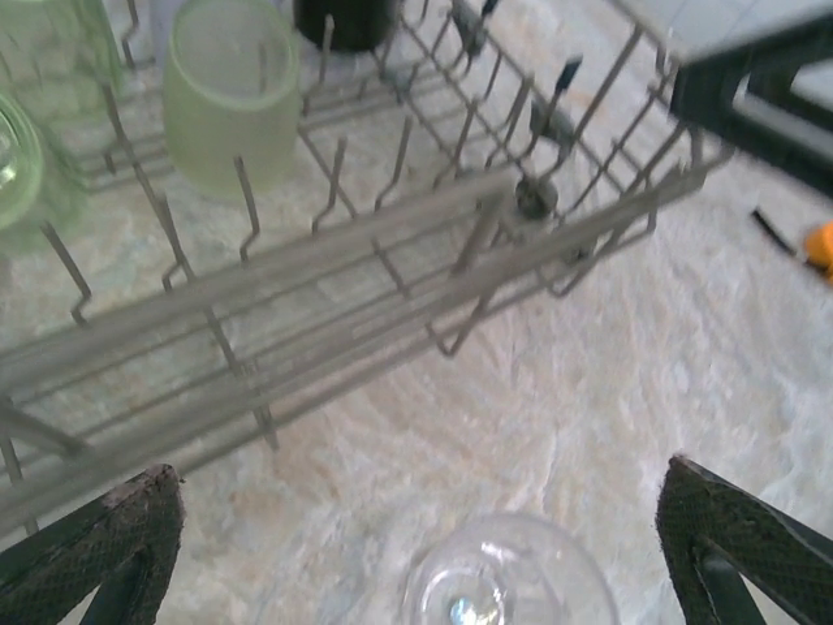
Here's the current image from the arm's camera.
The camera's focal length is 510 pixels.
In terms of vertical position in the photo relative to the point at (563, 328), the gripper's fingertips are further down.
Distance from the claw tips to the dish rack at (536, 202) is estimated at 31.9 centimetres.
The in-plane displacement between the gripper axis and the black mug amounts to 3.8 centimetres to the left and 9.2 centimetres up.
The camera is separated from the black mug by 36.8 centimetres.
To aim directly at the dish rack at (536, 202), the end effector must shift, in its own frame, down.
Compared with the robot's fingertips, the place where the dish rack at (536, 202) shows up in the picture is higher.
